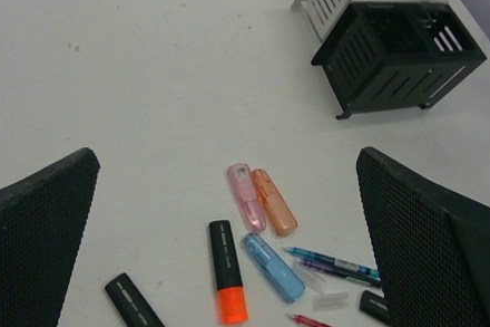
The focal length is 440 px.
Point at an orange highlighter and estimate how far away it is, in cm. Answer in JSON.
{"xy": [282, 220], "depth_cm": 50.2}
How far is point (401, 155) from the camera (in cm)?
63.6
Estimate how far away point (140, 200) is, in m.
0.479
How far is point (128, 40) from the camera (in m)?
0.597
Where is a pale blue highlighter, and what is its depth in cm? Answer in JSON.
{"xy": [285, 281], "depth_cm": 46.4}
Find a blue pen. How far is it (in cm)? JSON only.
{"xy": [302, 253], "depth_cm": 49.7}
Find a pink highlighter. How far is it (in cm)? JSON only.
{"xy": [241, 179], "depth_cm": 51.7}
